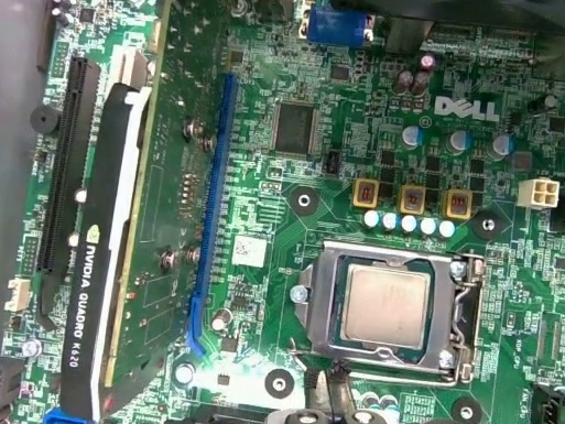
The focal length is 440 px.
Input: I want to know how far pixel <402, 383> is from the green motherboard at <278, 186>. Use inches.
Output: Close to 3.7 in.
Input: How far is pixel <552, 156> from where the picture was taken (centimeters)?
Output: I'd say 17.2 cm.
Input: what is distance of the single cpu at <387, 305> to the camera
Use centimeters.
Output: Roughly 17.1 cm.
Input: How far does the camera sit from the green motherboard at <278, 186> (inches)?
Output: About 7.1 in.
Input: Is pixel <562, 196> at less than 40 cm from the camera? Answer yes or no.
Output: yes
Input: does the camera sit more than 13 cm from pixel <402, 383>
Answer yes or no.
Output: yes
